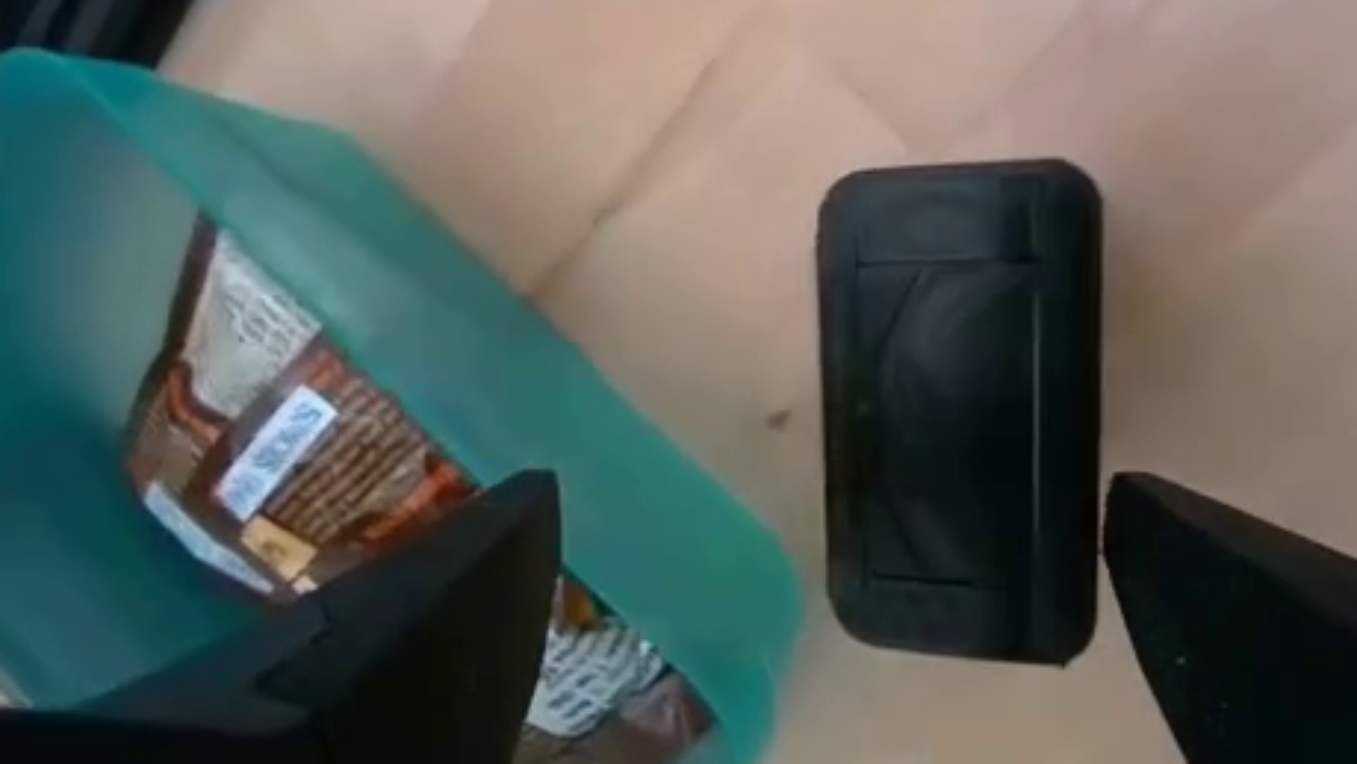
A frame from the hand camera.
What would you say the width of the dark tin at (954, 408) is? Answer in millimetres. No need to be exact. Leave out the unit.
30
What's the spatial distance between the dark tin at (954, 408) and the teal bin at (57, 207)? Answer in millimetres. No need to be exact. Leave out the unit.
182
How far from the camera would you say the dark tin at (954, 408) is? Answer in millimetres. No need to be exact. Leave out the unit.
103
